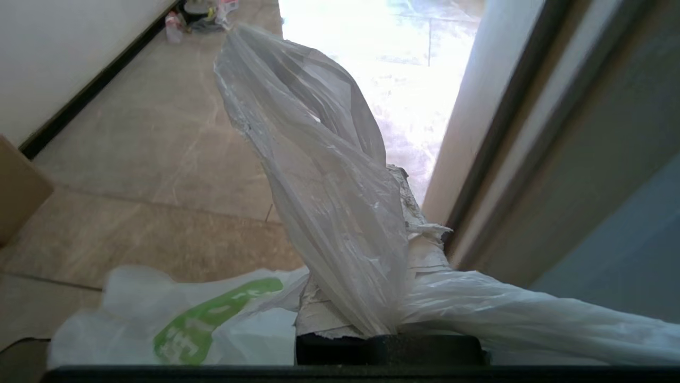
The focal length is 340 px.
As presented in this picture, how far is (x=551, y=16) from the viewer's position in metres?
0.24

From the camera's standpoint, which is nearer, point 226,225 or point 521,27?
point 521,27

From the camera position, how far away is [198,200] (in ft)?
3.08

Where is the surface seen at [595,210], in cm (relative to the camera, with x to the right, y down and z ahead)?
(21.6, 1.5, 28.9)

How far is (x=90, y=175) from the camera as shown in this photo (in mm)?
989

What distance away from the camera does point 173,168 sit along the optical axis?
1011 mm

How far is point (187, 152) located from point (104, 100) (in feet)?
1.46

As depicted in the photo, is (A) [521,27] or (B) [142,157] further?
(B) [142,157]

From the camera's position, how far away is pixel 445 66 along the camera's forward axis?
1.37 metres

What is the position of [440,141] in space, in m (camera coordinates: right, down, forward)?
(0.316, -0.162, 1.096)

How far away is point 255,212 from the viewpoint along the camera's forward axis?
919mm

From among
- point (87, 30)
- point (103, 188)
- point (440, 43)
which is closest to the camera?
point (103, 188)

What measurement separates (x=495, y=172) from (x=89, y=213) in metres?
1.00

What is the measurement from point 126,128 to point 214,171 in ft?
1.25

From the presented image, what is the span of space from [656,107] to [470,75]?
0.25 m

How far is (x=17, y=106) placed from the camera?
97.9cm

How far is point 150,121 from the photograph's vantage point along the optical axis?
1143mm
